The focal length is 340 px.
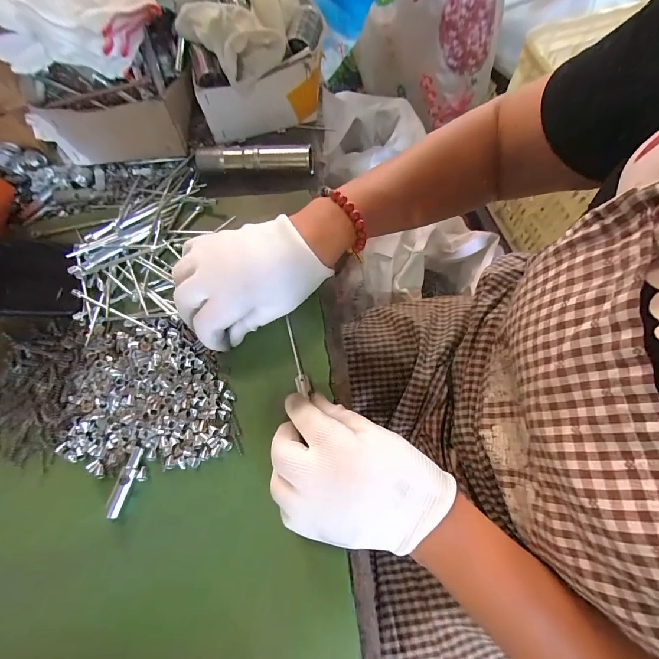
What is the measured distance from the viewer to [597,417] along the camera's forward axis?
0.17 metres

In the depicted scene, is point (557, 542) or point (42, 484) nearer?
point (557, 542)

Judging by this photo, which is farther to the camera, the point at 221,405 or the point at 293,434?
the point at 221,405

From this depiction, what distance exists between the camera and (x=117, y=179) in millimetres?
368

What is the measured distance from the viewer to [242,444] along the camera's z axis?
0.27 m

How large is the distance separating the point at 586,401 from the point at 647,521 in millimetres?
53

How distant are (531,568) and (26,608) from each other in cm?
34.9

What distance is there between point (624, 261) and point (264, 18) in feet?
1.27

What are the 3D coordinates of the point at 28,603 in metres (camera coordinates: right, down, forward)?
(-0.214, 0.195, 0.241)

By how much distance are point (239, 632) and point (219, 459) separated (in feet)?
0.37

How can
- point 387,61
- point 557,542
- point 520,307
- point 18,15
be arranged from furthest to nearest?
point 387,61 > point 18,15 > point 520,307 > point 557,542

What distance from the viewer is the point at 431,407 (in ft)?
1.32

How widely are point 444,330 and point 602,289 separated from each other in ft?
0.85

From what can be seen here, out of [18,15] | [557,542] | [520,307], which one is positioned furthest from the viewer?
[18,15]

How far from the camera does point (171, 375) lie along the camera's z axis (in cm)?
28.7

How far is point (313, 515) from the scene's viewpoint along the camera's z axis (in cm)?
21.7

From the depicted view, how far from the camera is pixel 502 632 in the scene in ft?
0.71

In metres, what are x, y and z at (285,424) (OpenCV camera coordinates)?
(-0.032, 0.070, 0.248)

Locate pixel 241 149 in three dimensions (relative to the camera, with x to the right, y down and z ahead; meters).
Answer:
(-0.091, -0.186, 0.350)

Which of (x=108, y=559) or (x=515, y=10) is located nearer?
(x=108, y=559)

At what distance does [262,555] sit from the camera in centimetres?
25.3

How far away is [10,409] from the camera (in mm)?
284

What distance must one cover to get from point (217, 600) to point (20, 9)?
50.8 cm
